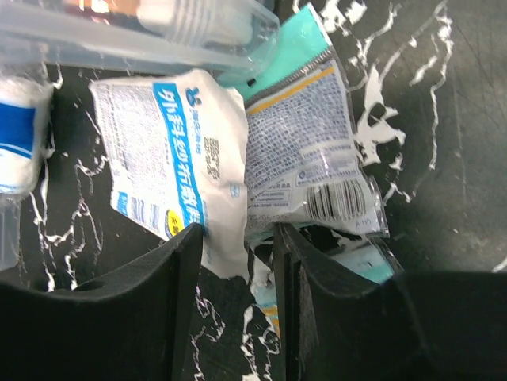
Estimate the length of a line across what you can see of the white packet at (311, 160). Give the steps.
Real size ~ 6.7 cm
Opposite edges: (305, 68), (316, 223)
Apparent size = sqrt((316 - 305)**2 + (223 - 68)**2) = 155 px
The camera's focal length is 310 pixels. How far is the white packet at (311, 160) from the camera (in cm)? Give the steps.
Depth = focal length * real size / apparent size = 310 * 6.7 / 155 = 13.4 cm
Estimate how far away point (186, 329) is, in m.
0.106
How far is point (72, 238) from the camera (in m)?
0.248
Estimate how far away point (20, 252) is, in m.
0.292
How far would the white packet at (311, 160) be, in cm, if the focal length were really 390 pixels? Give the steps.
Depth = focal length * real size / apparent size = 390 * 6.7 / 155 = 16.9 cm
